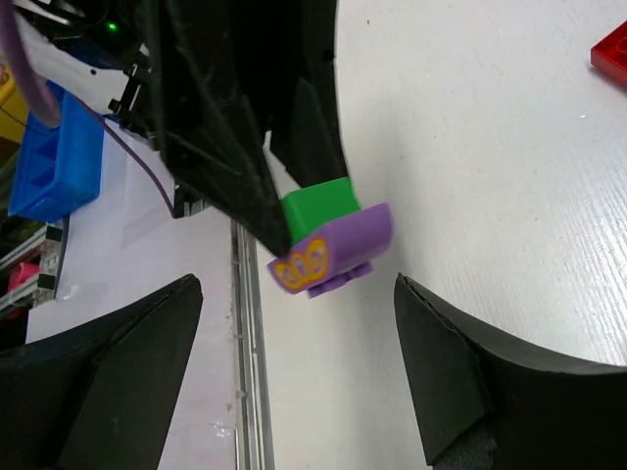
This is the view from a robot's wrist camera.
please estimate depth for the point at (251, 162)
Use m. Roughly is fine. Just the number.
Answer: 0.16
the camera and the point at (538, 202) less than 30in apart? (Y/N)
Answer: Y
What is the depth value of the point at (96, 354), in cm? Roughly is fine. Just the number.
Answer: 8
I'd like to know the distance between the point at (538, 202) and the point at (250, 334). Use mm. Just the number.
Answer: 322
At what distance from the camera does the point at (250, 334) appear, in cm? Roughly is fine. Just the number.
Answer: 45
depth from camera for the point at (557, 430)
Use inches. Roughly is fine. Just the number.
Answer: 2
